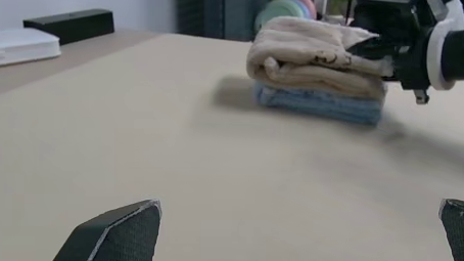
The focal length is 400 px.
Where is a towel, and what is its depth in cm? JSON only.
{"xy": [296, 53], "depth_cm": 42.1}
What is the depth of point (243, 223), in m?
0.257
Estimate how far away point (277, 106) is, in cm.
46.6
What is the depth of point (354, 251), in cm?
24.0
